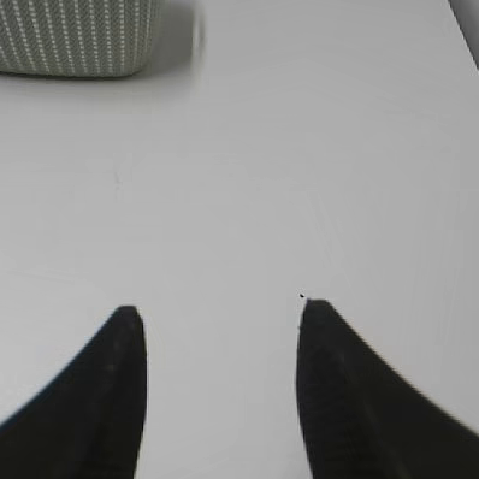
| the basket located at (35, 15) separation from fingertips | 404 mm |
